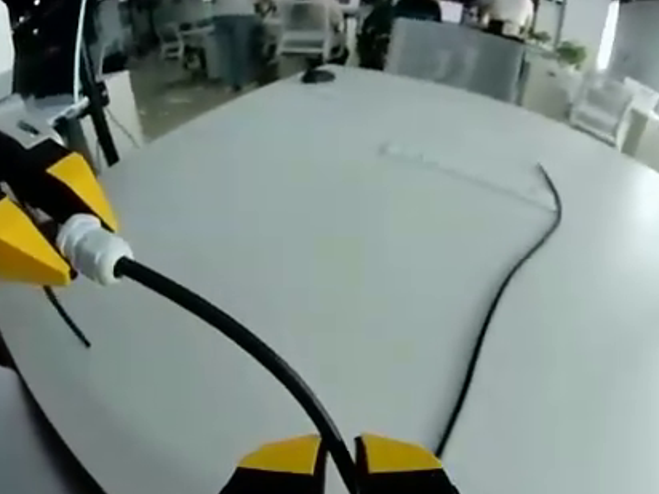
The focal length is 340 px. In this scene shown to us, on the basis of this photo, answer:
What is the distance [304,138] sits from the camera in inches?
23.11

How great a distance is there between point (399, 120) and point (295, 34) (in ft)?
8.028

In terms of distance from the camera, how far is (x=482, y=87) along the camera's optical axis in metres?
0.906

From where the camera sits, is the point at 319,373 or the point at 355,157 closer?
the point at 319,373

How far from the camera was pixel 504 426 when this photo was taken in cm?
21.7

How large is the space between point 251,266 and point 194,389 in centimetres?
14.5

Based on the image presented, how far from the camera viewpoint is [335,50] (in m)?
2.631

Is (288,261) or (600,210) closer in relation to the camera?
(288,261)

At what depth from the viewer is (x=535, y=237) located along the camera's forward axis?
394mm

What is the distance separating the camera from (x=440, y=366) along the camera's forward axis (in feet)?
0.858

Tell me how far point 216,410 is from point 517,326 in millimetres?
283

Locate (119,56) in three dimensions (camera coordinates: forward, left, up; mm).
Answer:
(3685, 3049, 2866)

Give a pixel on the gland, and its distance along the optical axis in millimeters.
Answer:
(96, 250), 93 millimeters

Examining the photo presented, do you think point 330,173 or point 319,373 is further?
point 330,173

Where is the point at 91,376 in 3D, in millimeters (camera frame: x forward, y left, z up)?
(240, 221, -115)

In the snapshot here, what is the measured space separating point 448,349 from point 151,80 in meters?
4.863

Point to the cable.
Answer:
(226, 331)

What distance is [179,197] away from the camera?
1.478ft

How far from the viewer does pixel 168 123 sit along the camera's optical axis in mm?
2614
